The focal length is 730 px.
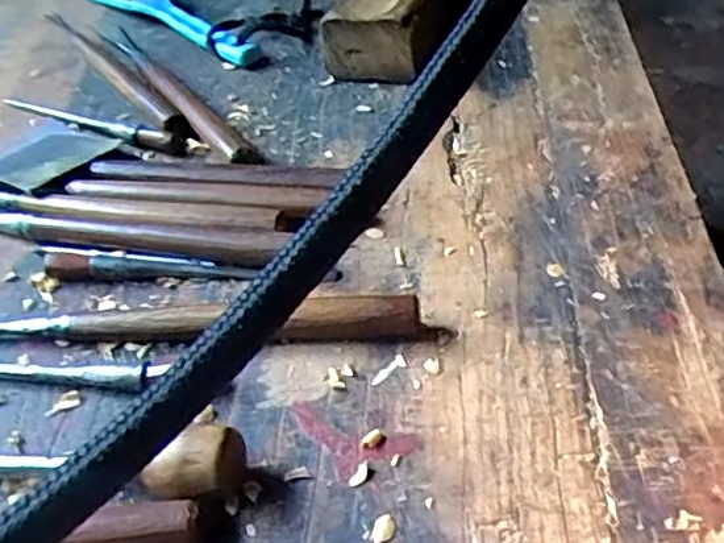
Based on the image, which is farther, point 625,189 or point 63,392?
point 625,189

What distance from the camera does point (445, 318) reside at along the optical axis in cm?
33.7

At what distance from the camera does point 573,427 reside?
29.0 centimetres

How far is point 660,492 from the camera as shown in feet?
0.877

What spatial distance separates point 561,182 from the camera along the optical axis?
40.3 centimetres

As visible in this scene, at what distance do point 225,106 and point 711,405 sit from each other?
358 mm

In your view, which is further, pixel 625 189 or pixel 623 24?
pixel 623 24

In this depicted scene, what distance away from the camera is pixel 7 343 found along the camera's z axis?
0.353 m

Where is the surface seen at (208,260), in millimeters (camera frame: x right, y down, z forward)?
(-79, -6, 375)

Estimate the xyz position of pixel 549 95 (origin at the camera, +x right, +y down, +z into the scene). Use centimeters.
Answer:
(12.0, -11.3, 47.1)

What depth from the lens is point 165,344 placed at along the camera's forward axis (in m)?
0.344

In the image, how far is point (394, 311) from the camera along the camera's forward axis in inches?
12.57

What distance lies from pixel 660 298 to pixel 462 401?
108mm

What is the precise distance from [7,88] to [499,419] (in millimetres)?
460

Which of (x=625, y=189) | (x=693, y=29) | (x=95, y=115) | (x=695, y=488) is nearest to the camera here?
(x=695, y=488)

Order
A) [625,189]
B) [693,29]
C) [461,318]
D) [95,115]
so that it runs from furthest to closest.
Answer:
1. [693,29]
2. [95,115]
3. [625,189]
4. [461,318]

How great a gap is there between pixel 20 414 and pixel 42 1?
0.486 meters

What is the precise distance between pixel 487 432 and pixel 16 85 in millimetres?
463

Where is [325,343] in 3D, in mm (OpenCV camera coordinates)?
(-16, 33, 332)

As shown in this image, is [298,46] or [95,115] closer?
[95,115]

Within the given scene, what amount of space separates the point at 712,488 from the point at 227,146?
30.7cm

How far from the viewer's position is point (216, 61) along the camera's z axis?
548 millimetres

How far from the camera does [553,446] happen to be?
0.933 feet
